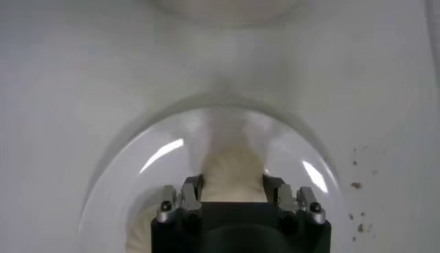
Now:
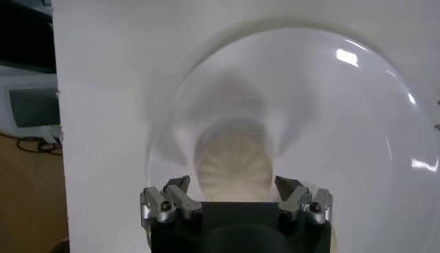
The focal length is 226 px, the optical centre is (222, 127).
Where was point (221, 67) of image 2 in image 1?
[150, 141]
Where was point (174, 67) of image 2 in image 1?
[111, 138]
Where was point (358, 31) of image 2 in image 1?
[278, 102]
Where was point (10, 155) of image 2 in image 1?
out of view
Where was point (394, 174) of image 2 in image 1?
hidden
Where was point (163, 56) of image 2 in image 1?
[101, 128]
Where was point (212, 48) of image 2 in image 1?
[147, 120]
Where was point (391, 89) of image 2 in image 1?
[306, 155]
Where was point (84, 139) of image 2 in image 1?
[20, 209]
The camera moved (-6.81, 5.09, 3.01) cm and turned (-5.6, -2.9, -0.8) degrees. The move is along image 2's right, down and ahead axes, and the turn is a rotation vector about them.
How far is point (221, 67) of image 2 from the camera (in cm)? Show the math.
Same point in image 1: (150, 141)
Lens distortion: small
With the camera's turn undone = (150, 141) rotated by (5.6, 2.9, 0.8) degrees = (162, 118)
Shift in x = 162 - 221 = -59 px
Pixels from centre = 162 - 222 = -60 px
Depth = (focal length · move right - pixels from centre · move ahead) / shift = (226 · (-6.81) - (-60) · 3.01) / (-59) = (-1539.06 - (-180.6)) / (-59) = -1358.46 / (-59) = 23.0 cm
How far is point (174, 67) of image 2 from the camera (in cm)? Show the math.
Same point in image 1: (111, 138)
Lens distortion: small
With the camera's turn undone = (111, 138) rotated by (5.6, 2.9, 0.8) degrees = (125, 114)
Shift in x = 125 - 174 = -49 px
Pixels from centre = 125 - 222 = -97 px
Depth = (focal length · move right - pixels from centre · move ahead) / shift = (226 · (-6.81) - (-97) · 3.01) / (-49) = (-1539.06 - (-291.97)) / (-49) = -1247.09 / (-49) = 25.5 cm
